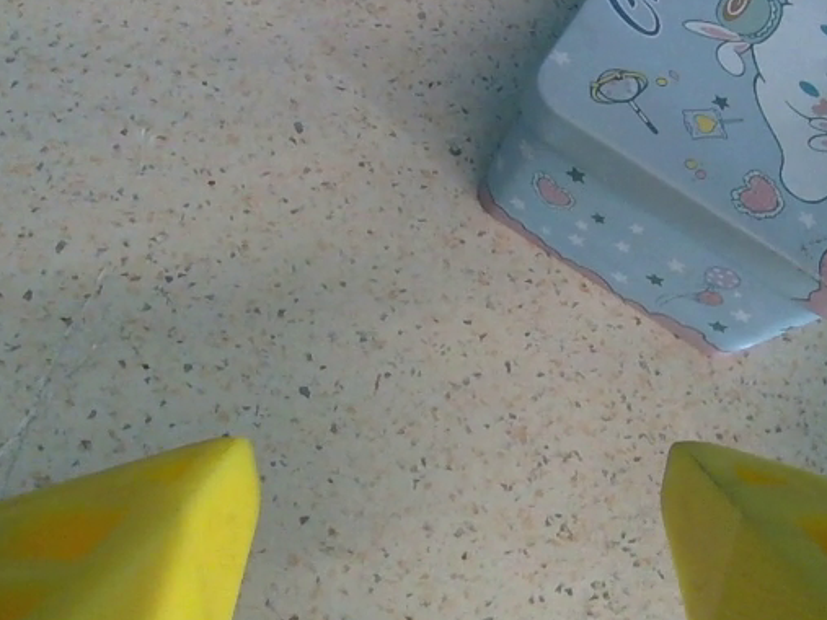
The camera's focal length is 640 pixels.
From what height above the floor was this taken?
222 mm
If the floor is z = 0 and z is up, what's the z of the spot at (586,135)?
72 mm
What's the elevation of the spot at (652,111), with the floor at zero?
74 mm
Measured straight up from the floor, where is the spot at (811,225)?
74 mm
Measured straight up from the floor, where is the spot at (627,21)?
75 mm
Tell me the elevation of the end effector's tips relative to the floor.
125 mm
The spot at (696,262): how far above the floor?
48 mm
